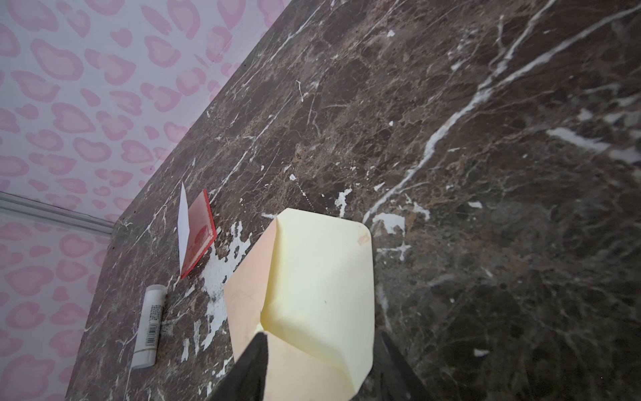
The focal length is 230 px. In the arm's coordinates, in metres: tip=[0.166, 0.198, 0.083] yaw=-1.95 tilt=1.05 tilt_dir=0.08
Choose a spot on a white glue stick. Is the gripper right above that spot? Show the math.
White glue stick: pixel (143, 360)
Going straight down, the gripper lands at: (388, 321)
Error right in the image ≈ -0.317 m
Error up in the image ≈ -0.047 m
Image right, in the arm's axes = (cos(yaw), sin(yaw)) = (cos(-1.95), sin(-1.95)) = (-0.370, -0.929)
Image up, in the arm's axes = (-sin(yaw), cos(yaw)) = (0.929, -0.370)
Move = error right × image right + error up × image up = -0.317 × (-0.370, -0.929) + (-0.047) × (0.929, -0.370) = (0.074, 0.312) m
Target = tip + move = (0.166, 0.198) + (0.074, 0.312) = (0.240, 0.510) m
Length of the move = √(0.074² + 0.312²) = 0.321 m
Lined up (within 0.02 m)? 0.321 ≥ 0.02, so no
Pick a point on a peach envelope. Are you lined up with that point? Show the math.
Peach envelope: pixel (299, 288)
Going straight down, the gripper lands at: (388, 321)
Error right in the image ≈ -0.076 m
Error up in the image ≈ 0.023 m
Image right, in the arm's axes = (cos(yaw), sin(yaw)) = (cos(-1.95), sin(-1.95)) = (-0.370, -0.929)
Image up, in the arm's axes = (-sin(yaw), cos(yaw)) = (0.929, -0.370)
Move = error right × image right + error up × image up = -0.076 × (-0.370, -0.929) + 0.023 × (0.929, -0.370) = (0.049, 0.062) m
Target = tip + move = (0.166, 0.198) + (0.049, 0.062) = (0.215, 0.260) m
Length of the move = √(0.049² + 0.062²) = 0.079 m
Lined up (within 0.02 m)? 0.079 ≥ 0.02, so no
